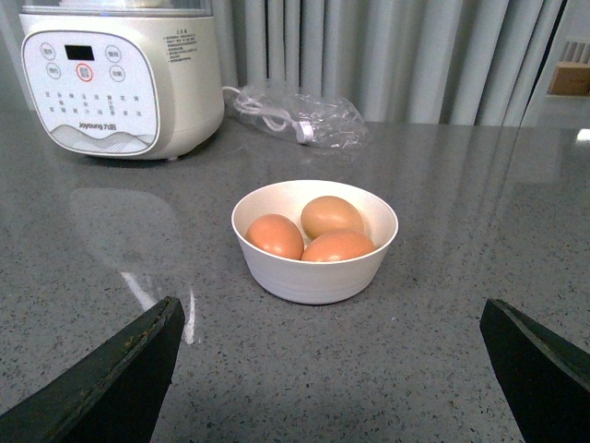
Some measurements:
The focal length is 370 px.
displacement to the cream electric cooker near x=121, y=84, fingertip origin, gripper axes
Answer:
Roughly 19.7 cm to the left, 0.5 cm up and 33.9 cm forward.
